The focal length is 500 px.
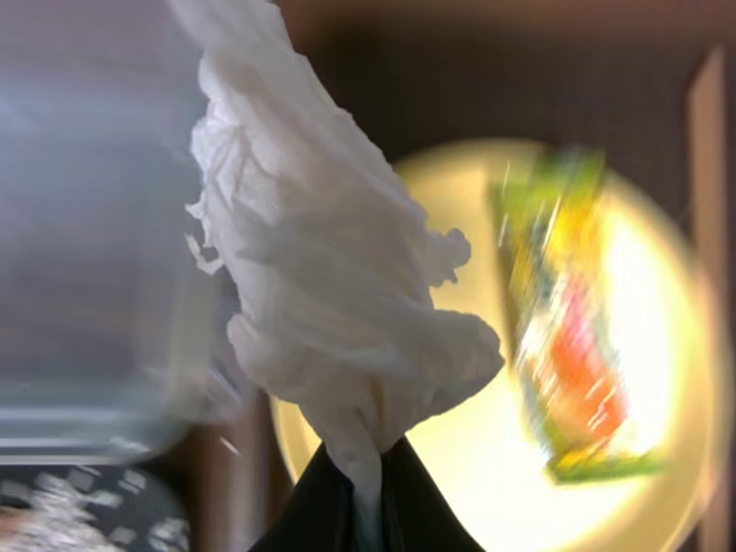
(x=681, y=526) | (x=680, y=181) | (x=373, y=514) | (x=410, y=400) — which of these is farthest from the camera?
(x=680, y=181)

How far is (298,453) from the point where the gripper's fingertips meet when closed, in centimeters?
10.7

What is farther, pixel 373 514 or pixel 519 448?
pixel 519 448

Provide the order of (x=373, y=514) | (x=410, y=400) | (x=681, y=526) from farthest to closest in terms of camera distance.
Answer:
(x=681, y=526) > (x=410, y=400) > (x=373, y=514)

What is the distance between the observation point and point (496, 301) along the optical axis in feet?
0.715

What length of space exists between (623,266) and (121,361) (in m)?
0.223

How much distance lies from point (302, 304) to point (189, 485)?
0.147 meters

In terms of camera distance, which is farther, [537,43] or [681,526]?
[537,43]

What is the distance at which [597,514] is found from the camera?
0.700 feet

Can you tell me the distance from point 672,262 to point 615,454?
86mm

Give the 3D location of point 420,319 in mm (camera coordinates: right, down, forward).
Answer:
(10, 8, 94)

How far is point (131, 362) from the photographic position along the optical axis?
20.5 centimetres

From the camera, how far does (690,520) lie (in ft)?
0.667

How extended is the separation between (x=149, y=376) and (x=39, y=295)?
0.059m

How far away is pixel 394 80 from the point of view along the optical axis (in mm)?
238

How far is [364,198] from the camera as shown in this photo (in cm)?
9.8

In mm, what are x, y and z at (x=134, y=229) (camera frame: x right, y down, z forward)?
(-102, -20, 214)

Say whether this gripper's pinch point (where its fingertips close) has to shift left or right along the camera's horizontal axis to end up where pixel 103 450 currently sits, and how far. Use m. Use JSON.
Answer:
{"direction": "left", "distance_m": 0.105}

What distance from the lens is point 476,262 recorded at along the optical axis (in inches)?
8.62

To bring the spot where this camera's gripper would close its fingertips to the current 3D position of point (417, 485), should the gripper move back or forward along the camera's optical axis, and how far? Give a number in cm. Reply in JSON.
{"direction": "back", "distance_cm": 2.8}

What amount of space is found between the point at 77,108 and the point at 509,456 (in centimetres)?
24.5

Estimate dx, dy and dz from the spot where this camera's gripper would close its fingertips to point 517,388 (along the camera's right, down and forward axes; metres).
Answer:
(0.067, 0.015, 0.122)

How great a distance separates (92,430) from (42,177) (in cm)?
11.1

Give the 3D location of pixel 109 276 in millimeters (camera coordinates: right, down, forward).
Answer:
(-110, 0, 210)

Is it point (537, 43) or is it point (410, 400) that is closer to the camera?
point (410, 400)

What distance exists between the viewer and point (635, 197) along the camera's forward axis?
24.3cm

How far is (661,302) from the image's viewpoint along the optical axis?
22.2 cm
